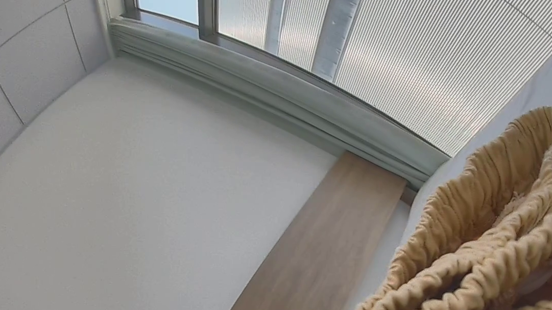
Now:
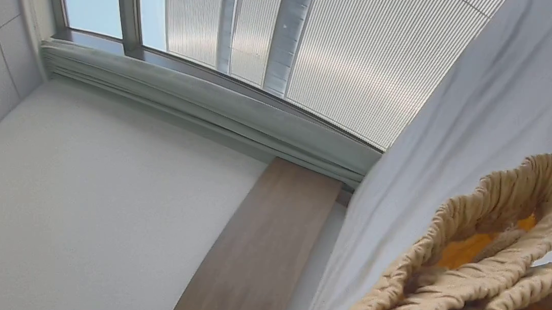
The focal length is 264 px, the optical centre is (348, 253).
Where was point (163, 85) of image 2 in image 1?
[241, 73]
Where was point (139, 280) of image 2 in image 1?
[212, 254]
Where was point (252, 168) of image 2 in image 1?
[323, 159]
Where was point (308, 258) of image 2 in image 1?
[375, 247]
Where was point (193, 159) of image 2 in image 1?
[266, 146]
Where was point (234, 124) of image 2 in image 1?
[310, 116]
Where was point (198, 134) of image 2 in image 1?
[270, 123]
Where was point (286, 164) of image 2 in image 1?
[355, 158]
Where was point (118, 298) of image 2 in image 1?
[190, 269]
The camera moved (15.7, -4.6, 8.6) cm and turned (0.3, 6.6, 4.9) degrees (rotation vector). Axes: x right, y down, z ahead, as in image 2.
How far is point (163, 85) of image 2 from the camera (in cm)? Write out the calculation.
Match in image 1: (241, 73)
Lens distortion: too large to triangulate
Estimated depth ≈ 102.6 cm
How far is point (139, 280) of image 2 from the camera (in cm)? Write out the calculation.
Match in image 1: (212, 254)
Lens distortion: too large to triangulate
Estimated depth ≈ 90.7 cm
